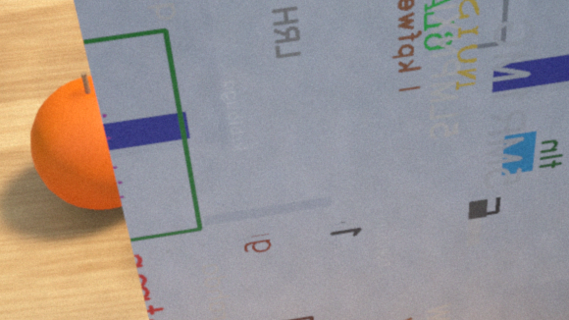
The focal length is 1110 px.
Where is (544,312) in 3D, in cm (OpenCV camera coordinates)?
(9.1, 5.3, 38.5)

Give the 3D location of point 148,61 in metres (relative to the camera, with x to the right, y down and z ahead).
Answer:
(-0.036, -0.026, 0.293)

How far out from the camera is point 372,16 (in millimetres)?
294

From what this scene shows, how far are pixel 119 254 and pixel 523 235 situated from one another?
0.638 feet

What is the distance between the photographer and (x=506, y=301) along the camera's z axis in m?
0.38

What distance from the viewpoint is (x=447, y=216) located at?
347 mm

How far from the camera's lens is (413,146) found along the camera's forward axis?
1.070 ft

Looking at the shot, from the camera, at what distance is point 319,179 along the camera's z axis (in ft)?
1.08

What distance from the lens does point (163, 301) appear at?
353 millimetres

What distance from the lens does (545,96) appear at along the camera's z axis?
321 mm

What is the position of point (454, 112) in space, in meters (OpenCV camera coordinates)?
(0.049, -0.014, 0.320)

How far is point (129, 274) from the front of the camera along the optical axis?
18.58 inches

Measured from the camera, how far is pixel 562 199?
350 millimetres
